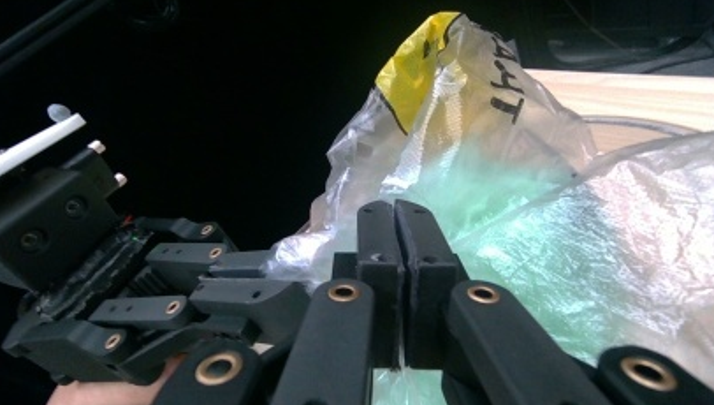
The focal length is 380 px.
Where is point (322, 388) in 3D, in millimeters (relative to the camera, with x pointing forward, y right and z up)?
(53, -5, -26)

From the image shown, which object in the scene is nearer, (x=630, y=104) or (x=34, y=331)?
(x=34, y=331)

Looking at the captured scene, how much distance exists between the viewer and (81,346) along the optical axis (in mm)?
142

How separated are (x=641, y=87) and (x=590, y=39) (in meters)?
1.22

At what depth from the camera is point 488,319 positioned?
0.222 feet

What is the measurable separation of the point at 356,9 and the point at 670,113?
0.89m

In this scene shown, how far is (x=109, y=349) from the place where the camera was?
142 millimetres

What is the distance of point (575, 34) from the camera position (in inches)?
54.08

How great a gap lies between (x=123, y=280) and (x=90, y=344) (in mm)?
34

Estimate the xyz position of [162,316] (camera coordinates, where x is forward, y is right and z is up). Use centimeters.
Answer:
(14.5, -7.4, -4.3)

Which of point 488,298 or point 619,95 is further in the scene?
point 619,95

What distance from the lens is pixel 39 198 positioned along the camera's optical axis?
0.532ft

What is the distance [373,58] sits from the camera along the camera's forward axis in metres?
1.14

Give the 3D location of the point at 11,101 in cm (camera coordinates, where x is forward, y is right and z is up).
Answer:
(73.4, -67.4, 19.8)

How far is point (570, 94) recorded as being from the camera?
0.42 metres

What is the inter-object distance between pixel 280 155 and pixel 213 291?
3.154 ft

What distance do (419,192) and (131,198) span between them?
94.1 cm

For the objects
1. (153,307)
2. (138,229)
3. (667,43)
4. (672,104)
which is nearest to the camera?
(153,307)

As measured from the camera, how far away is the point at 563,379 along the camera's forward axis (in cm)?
5.4

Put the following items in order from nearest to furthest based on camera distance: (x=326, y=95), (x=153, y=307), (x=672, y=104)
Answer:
(x=153, y=307), (x=672, y=104), (x=326, y=95)

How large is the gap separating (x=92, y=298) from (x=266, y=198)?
950 mm

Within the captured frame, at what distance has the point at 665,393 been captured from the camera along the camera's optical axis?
0.05m

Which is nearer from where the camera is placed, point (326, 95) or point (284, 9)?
point (284, 9)
